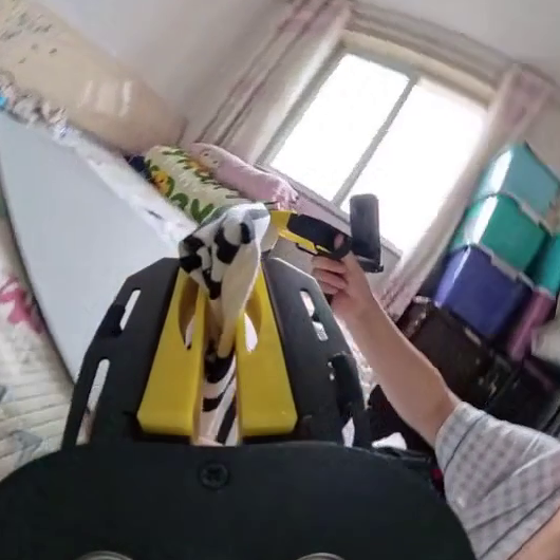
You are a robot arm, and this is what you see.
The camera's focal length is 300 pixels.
How much distance separates the camera from point (186, 2)?
2.51 meters
Say which is more distant from the camera: point (398, 53) or point (470, 351).
point (398, 53)
Is point (45, 84) farther from the camera than point (448, 137), or is it the other way around?
point (448, 137)
Less than 3 meters between the lens and point (417, 338)?
yes
How far into the scene is point (386, 107), counting from the camera?
3.34 meters
Measure how far point (386, 107) and point (470, 351) are from each other.
3.00 meters
Roughly how far is point (45, 84) from point (417, 338) in the actual scene?
4.02 meters
